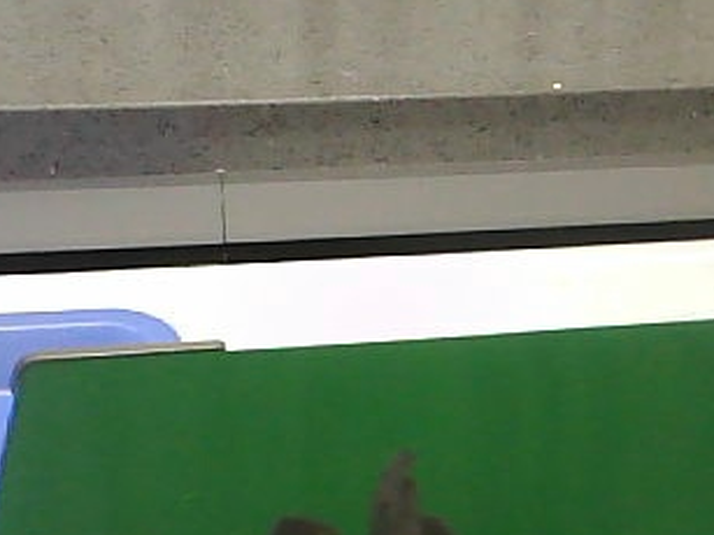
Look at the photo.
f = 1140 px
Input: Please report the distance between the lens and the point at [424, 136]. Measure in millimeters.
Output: 601 mm
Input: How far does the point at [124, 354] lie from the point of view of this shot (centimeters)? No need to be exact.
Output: 44 cm
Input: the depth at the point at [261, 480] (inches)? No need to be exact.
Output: 15 in
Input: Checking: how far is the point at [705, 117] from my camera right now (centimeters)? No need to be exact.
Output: 61 cm
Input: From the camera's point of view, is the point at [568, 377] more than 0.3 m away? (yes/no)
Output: Yes
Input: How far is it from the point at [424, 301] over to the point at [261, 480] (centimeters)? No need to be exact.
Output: 23 cm
